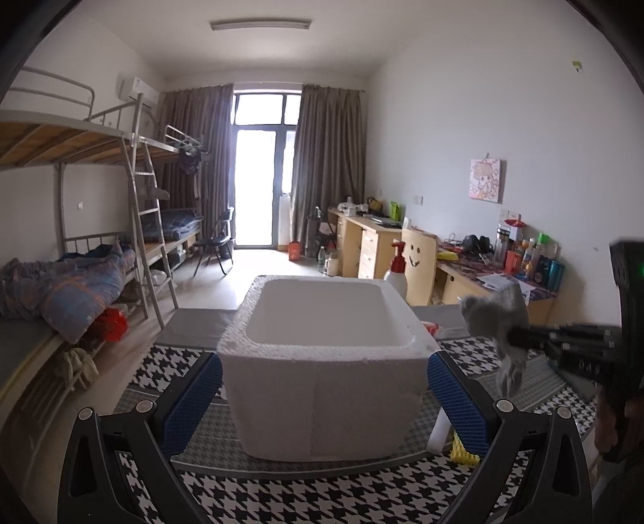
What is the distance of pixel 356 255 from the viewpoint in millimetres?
2711

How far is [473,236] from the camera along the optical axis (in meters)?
1.28

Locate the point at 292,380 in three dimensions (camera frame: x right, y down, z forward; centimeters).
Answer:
(-2.3, 7.3, 17.2)

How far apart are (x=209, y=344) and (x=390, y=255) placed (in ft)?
5.55

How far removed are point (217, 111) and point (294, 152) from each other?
140.7 cm

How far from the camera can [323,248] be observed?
3112 mm

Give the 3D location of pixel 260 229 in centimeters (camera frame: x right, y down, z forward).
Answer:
(-102.5, -82.8, 382.2)

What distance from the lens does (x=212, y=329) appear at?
1.516 feet

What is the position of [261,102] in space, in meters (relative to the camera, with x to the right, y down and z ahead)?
(-0.999, -2.828, 3.105)

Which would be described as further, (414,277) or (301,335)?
(414,277)

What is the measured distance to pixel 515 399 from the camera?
0.961ft

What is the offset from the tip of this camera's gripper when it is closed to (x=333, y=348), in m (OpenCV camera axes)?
(0.007, 0.016, 0.050)

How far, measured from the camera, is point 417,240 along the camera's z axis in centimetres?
124.0

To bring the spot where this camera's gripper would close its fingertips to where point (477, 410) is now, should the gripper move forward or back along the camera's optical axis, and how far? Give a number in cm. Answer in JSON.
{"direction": "back", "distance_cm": 6.8}

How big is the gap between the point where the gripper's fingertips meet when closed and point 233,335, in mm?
90

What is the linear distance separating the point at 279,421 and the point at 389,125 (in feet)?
10.84

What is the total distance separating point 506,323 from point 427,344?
8.6 cm

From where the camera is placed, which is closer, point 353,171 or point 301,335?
point 301,335

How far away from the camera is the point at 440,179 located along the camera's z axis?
5.998 ft

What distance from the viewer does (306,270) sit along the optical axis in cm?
309.0

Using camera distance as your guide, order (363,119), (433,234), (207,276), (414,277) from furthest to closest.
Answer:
1. (363,119)
2. (207,276)
3. (433,234)
4. (414,277)

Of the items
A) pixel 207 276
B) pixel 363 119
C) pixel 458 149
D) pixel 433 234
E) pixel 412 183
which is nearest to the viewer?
pixel 458 149

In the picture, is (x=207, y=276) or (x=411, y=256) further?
(x=207, y=276)

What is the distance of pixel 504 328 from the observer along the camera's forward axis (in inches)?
7.37

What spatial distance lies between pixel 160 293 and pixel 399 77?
366.2 centimetres

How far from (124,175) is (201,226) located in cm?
141.7

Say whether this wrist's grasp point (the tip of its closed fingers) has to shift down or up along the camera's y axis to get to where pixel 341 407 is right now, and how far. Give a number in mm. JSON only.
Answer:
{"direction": "down", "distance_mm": 70}
